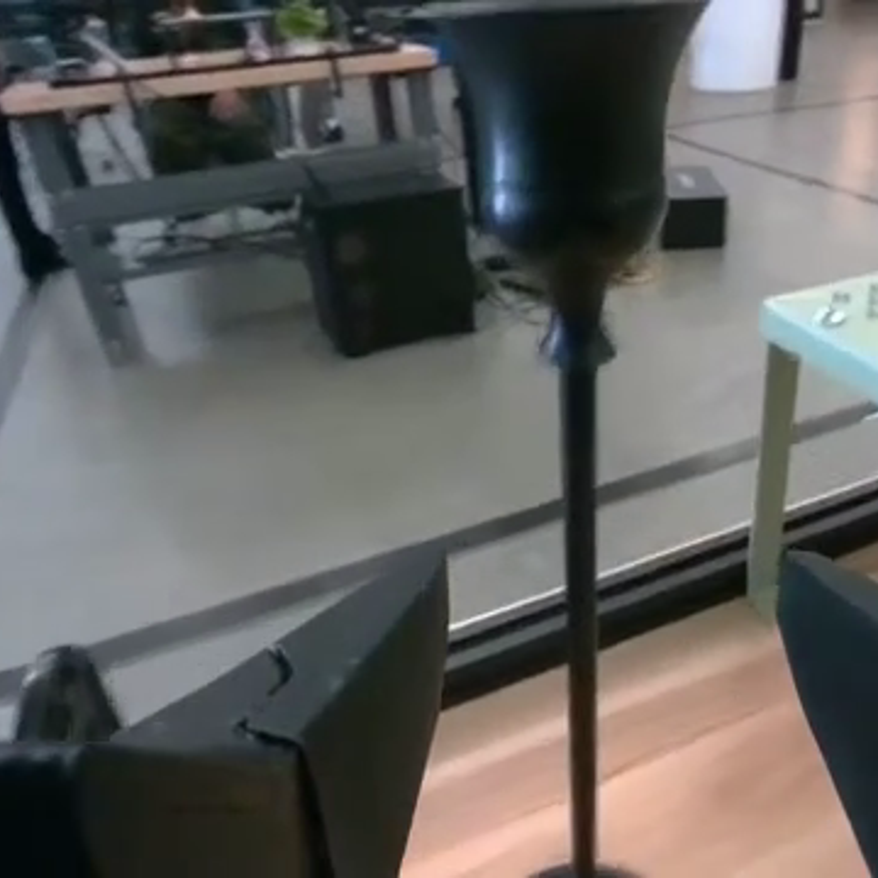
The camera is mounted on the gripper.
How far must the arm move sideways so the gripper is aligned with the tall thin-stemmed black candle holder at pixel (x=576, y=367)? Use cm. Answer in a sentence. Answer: The arm's lateral step to align the jaws with the tall thin-stemmed black candle holder at pixel (x=576, y=367) is 0.6 centimeters to the left.
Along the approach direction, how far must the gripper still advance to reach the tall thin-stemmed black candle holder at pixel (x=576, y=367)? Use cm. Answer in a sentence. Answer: The forward distance from the fingertips along the tool axis to the tall thin-stemmed black candle holder at pixel (x=576, y=367) is 1.4 centimeters.
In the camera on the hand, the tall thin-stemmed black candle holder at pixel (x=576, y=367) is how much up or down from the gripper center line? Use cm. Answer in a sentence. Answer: The TCP, moving up or down in the tool frame to center on the tall thin-stemmed black candle holder at pixel (x=576, y=367), needs to go 2.7 centimeters up.
